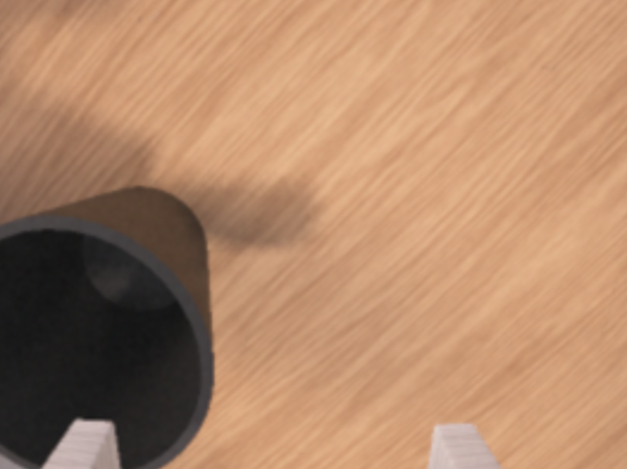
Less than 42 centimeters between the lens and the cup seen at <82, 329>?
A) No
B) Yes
B)
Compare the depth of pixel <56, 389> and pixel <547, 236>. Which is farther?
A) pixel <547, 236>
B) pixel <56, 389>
A)
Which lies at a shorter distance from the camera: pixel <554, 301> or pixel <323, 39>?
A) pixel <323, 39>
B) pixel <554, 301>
A)
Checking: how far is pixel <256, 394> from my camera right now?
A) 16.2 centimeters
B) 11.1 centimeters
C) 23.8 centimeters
C)
